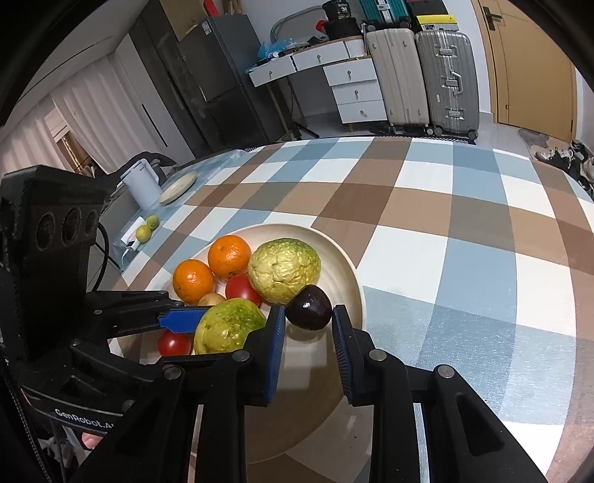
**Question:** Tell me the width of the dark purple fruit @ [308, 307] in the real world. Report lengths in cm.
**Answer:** 2.4 cm

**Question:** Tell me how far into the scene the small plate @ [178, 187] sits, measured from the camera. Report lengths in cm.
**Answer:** 77.5 cm

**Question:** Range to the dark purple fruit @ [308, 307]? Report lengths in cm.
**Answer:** 11.9 cm

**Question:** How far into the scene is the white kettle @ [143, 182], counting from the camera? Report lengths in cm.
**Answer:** 84.2 cm

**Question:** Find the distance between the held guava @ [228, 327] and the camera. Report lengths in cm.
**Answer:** 11.1 cm

